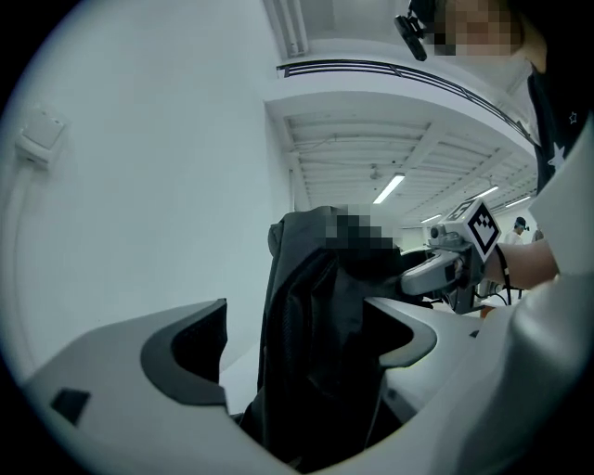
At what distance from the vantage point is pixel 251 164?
81.0 cm

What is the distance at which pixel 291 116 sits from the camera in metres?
1.37

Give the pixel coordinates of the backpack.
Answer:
(316,325)

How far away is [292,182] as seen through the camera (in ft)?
7.06

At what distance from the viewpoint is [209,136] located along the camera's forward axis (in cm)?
42.9

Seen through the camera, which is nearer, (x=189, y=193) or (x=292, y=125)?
(x=189, y=193)

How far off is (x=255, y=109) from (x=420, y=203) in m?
5.08

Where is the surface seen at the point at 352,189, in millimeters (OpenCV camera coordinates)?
(1296, -1125, 3137)

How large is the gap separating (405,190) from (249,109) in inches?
150.06

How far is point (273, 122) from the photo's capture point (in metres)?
1.21

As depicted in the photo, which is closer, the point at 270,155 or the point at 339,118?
the point at 270,155

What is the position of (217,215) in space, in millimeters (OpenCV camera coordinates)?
(-317, -83, 505)

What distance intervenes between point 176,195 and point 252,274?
1.859ft

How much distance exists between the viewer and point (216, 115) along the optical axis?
44.4 cm

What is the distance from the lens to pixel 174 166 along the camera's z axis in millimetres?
303

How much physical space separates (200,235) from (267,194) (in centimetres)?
77.5

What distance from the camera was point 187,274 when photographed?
34.3cm

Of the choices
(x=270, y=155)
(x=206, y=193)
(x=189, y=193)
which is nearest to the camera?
(x=189, y=193)
